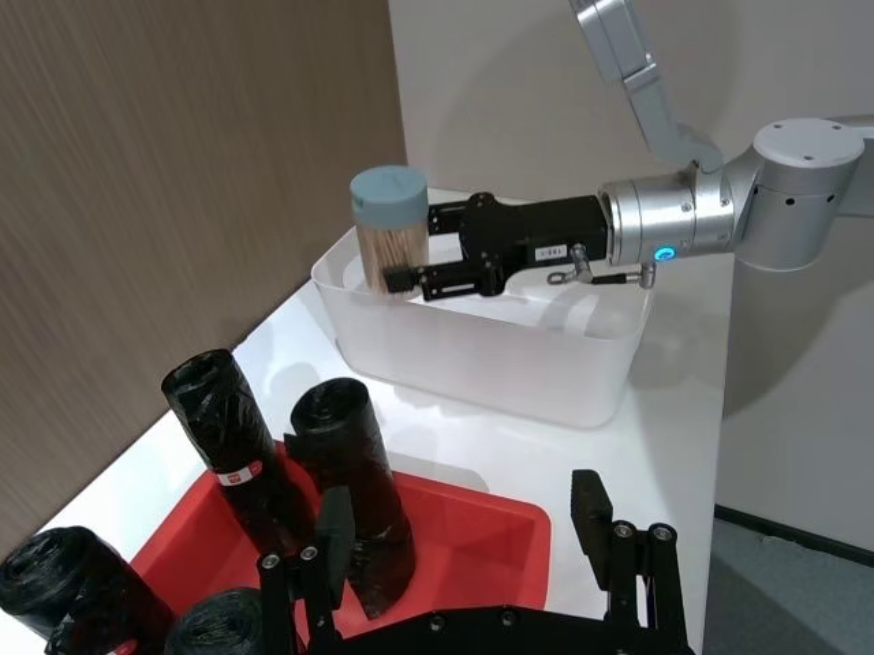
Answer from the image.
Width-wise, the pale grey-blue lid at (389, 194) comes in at 5 cm.
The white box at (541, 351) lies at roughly 42 cm from the camera.
